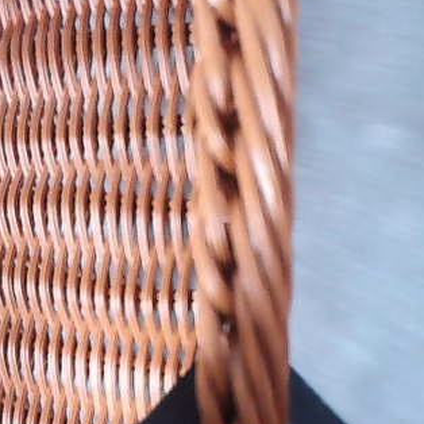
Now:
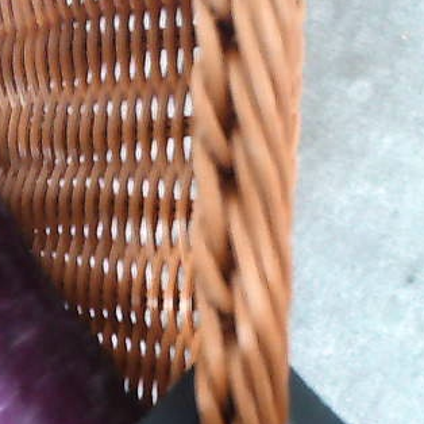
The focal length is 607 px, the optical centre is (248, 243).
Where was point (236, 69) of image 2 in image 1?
moved
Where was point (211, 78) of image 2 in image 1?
moved
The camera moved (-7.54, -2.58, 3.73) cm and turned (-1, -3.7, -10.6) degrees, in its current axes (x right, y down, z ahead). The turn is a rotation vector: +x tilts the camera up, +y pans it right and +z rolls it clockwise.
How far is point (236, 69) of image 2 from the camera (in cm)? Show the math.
Match in image 1: it moved, so can't triangulate
Depth ≈ 8.6 cm
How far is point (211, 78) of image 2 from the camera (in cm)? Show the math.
Match in image 1: it moved, so can't triangulate
Depth ≈ 8.7 cm
